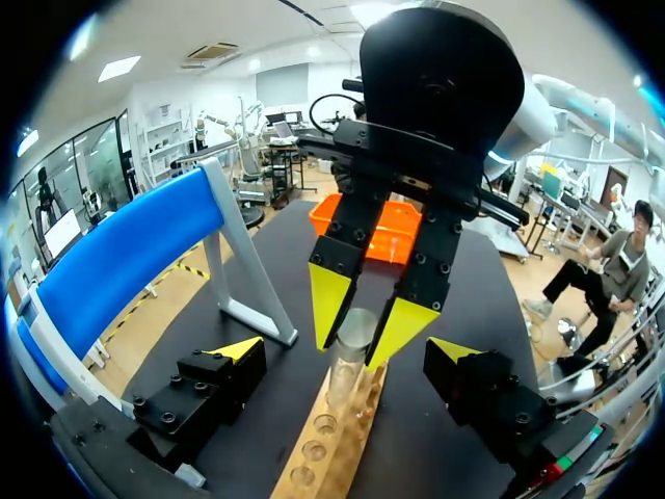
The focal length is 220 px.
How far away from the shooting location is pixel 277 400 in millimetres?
248

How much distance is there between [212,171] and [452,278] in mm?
485

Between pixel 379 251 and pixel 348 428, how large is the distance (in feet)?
1.18

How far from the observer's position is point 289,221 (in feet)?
2.06

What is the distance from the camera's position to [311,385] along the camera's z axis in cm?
27.2

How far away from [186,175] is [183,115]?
16.657 feet

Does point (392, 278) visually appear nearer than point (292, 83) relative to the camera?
Yes

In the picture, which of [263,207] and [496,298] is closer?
[496,298]

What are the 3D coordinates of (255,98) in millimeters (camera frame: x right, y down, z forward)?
(-2451, -4520, 4560)

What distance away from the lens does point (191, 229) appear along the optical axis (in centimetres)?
17.3

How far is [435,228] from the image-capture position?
12.3 centimetres

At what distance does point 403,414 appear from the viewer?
0.24 m

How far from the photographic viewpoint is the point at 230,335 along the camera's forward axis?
325mm

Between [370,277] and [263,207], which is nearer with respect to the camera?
[370,277]

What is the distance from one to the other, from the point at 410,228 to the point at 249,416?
54.5cm

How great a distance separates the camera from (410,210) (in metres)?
0.54

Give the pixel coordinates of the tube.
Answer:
(347, 349)

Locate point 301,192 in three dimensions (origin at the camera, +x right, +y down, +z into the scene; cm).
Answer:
(-55.0, -90.1, 281.7)
